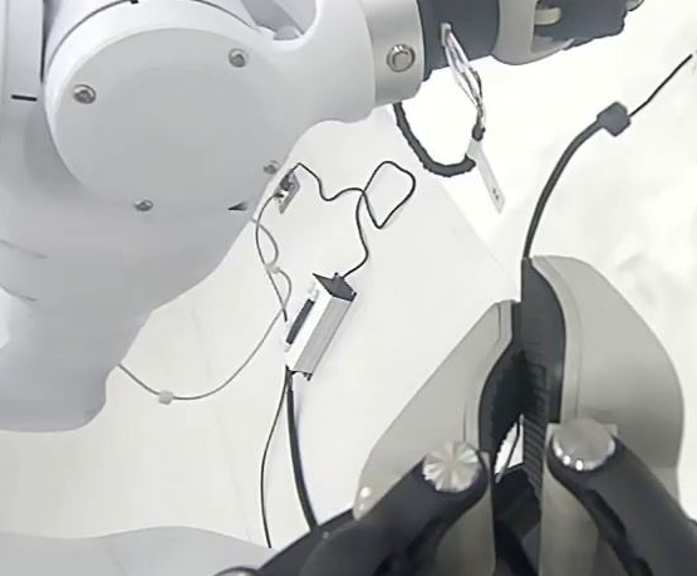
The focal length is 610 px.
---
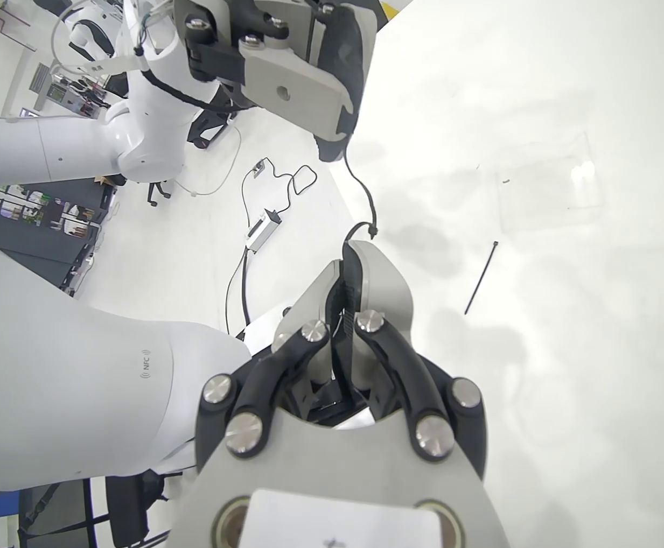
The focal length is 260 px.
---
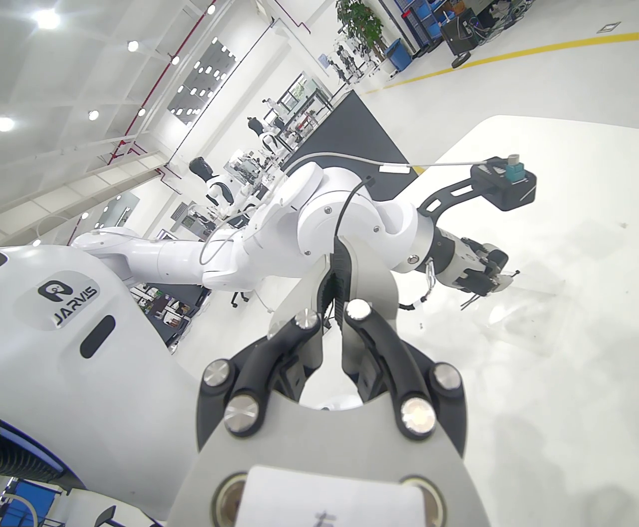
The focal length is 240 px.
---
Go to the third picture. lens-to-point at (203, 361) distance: 269.1 centimetres
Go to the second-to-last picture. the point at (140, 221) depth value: 303.5 centimetres
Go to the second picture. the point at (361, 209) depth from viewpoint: 43.3 centimetres
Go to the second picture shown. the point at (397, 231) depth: 38.7 centimetres
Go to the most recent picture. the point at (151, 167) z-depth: 547.8 centimetres
